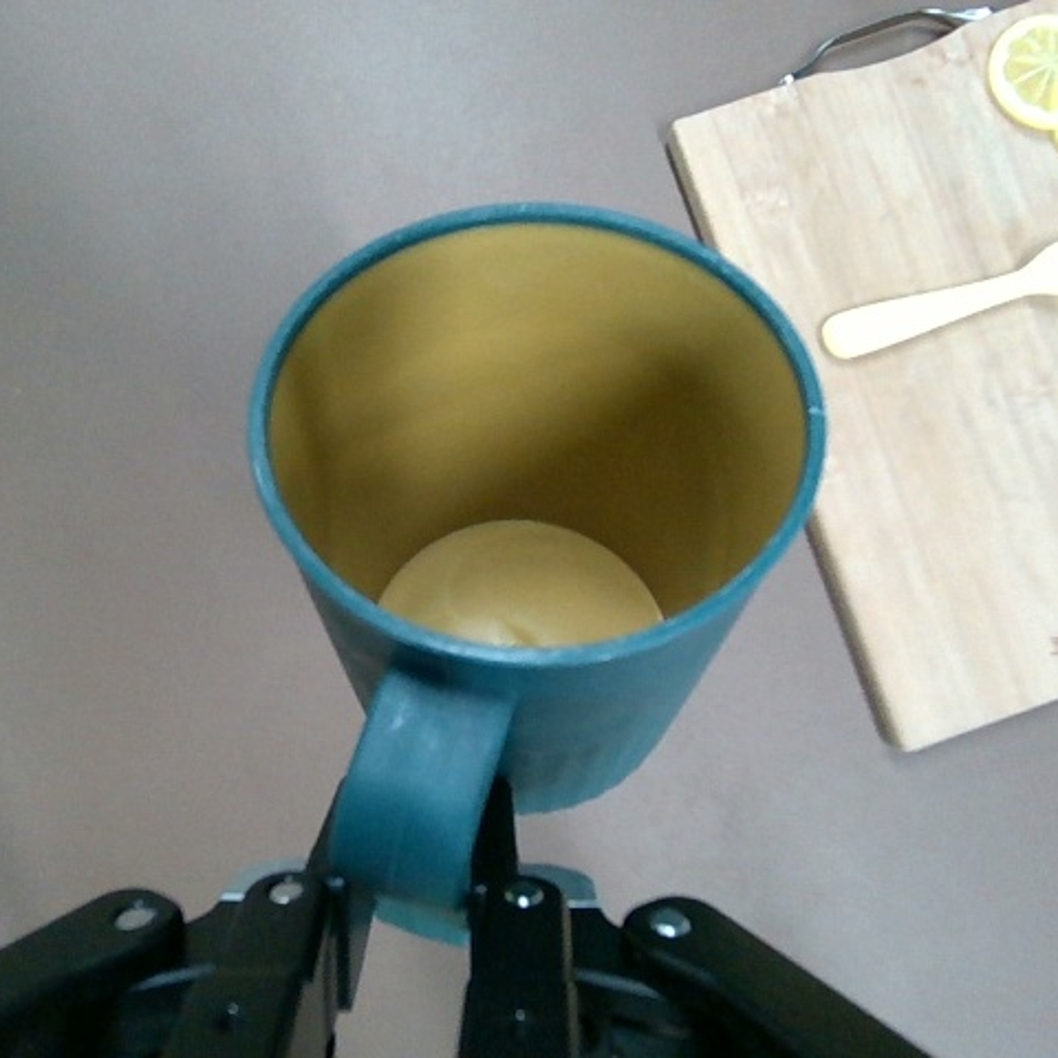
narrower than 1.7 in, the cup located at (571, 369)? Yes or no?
no
